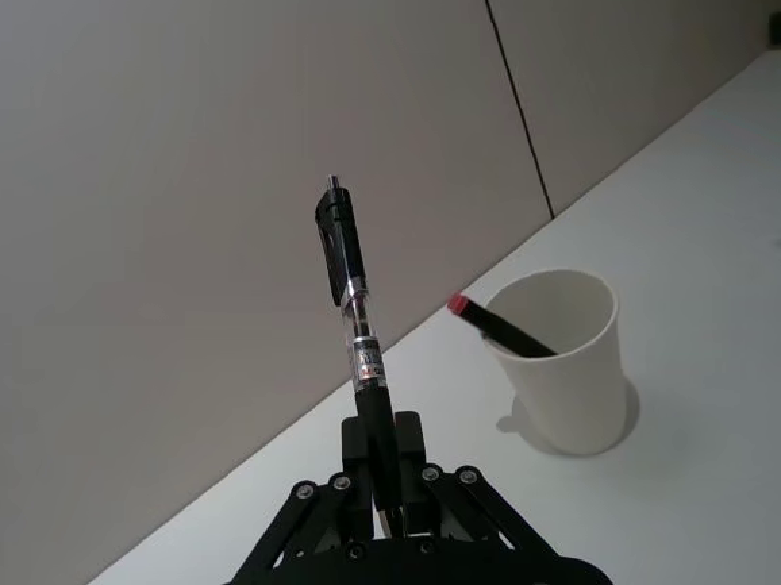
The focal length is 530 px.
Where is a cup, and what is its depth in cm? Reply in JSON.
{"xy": [572, 389], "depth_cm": 32.7}
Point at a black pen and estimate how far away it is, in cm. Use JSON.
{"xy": [347, 288], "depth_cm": 18.4}
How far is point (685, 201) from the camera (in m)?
0.552
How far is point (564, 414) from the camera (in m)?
0.347
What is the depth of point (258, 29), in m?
0.429
